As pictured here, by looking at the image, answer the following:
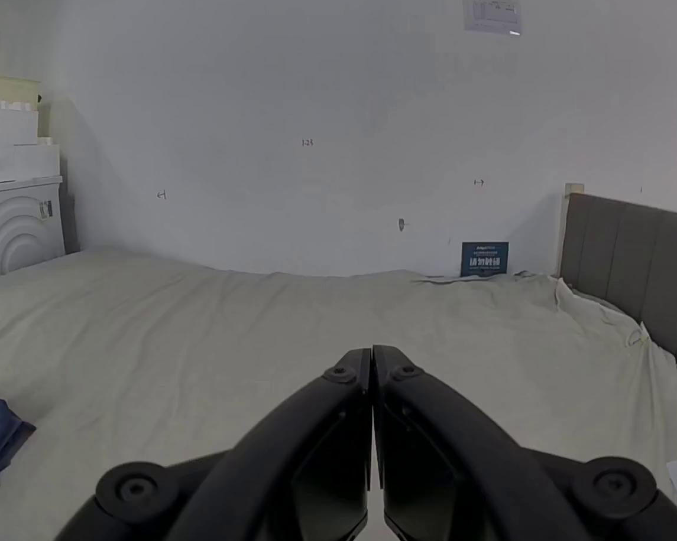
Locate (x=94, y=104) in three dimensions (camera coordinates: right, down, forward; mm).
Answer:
(-1205, -710, 1213)

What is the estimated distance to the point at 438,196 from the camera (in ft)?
3.654

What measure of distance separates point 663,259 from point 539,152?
669 mm

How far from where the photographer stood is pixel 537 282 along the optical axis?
3.178ft

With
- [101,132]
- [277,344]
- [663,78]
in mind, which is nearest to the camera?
[277,344]

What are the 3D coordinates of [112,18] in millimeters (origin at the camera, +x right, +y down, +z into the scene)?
(-1157, -1117, 1064)

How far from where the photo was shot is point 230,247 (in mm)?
1290

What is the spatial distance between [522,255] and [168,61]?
1.625 metres

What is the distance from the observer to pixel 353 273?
1.240 m

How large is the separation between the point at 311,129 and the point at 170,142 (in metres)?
0.608

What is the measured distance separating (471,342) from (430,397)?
2.201ft

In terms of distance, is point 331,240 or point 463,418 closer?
point 463,418

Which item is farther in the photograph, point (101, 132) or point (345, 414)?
point (101, 132)

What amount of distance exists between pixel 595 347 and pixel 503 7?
1.165 meters

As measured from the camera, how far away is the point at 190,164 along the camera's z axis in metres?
1.218

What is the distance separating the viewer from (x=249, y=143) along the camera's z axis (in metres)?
1.156

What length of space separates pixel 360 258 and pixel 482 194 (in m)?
0.499

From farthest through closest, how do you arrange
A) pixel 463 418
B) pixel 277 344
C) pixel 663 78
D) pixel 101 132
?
pixel 101 132 → pixel 663 78 → pixel 277 344 → pixel 463 418

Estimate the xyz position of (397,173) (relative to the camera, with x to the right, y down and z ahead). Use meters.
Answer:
(0.201, -0.333, 1.110)

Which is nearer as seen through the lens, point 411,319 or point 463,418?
point 463,418

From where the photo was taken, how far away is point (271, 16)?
99.1 cm

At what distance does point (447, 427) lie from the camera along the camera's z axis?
0.067m

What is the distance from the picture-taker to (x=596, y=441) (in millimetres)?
358
